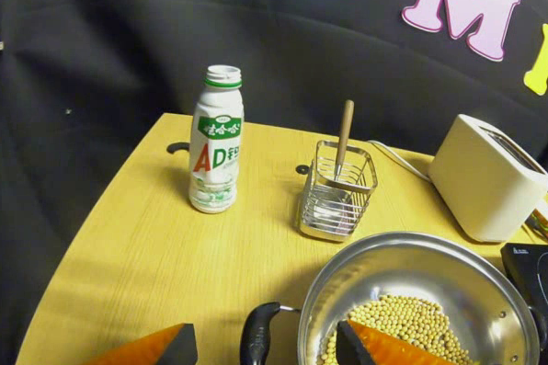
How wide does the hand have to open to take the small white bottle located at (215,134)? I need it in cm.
5.4 cm.
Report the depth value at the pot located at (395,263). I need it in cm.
28.3 cm.
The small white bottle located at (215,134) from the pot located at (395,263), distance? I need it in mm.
246 mm.
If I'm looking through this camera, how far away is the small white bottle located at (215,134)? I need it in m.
0.300 m.
